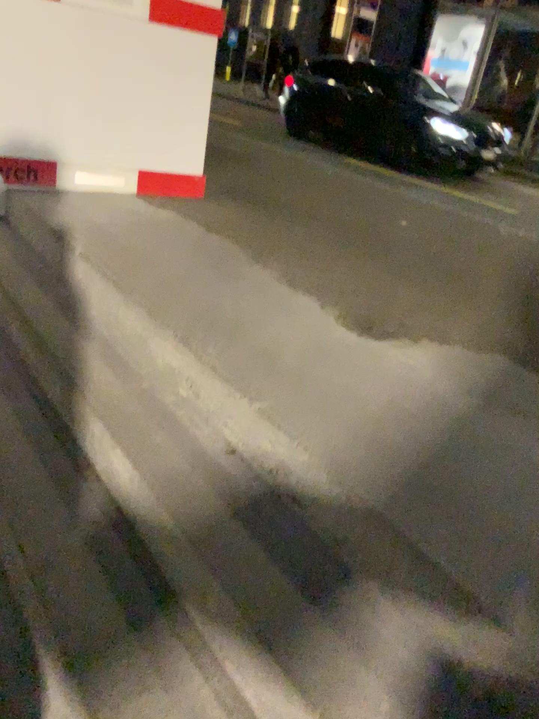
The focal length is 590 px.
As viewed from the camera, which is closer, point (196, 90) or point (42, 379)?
point (42, 379)

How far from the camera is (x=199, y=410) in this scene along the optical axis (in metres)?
1.69

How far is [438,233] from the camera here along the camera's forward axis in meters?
4.20

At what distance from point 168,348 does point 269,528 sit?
0.74m

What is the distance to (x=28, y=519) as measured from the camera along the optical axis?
1.54m

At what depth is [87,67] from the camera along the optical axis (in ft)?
10.7

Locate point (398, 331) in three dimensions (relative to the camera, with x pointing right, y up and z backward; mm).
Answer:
(475, 74, -2166)

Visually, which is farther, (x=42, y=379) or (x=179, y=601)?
(x=42, y=379)

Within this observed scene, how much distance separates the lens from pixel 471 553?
45.0 inches

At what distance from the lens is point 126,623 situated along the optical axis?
1.29m

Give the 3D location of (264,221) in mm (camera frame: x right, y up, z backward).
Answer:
(-26, 741, -3387)

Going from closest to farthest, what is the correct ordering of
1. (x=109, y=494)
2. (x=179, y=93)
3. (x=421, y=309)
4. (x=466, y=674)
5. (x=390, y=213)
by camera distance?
(x=466, y=674) < (x=109, y=494) < (x=421, y=309) < (x=179, y=93) < (x=390, y=213)

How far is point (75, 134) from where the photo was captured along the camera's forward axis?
3.37 m

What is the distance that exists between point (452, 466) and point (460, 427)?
0.22 metres

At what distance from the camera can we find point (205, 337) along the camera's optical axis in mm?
1916

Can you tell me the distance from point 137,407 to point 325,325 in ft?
2.34

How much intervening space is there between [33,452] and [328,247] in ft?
6.42

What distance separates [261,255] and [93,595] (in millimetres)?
1799

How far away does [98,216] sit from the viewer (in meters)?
2.82

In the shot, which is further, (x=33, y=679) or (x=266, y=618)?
(x=33, y=679)

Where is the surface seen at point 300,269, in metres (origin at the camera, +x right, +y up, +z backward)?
(0.14, 0.37, -2.67)

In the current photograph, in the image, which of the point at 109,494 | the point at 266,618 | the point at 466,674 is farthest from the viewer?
the point at 109,494

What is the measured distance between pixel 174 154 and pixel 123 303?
1902 millimetres
